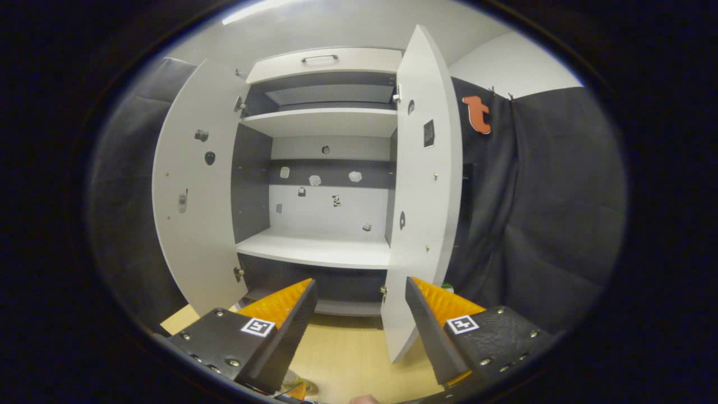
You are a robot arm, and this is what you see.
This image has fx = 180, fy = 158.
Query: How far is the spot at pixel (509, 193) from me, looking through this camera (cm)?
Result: 78.4 centimeters
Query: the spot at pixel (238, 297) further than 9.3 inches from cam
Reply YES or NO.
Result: YES
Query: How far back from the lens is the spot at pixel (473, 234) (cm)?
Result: 84.1 centimeters
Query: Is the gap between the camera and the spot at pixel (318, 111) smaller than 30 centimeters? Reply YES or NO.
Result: NO
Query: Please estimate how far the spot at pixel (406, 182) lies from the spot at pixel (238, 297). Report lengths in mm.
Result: 607 millimeters
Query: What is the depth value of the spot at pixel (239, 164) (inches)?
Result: 17.6 inches
